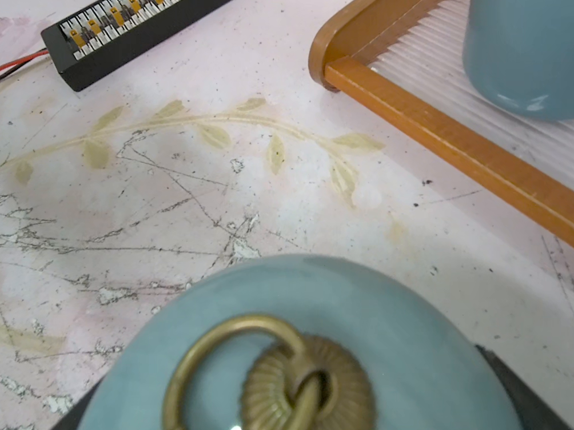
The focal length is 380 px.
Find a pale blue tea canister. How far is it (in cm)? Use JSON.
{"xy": [299, 389], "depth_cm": 5.8}
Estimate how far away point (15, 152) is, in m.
0.26
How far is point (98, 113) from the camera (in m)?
0.27
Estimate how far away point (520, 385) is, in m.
0.08
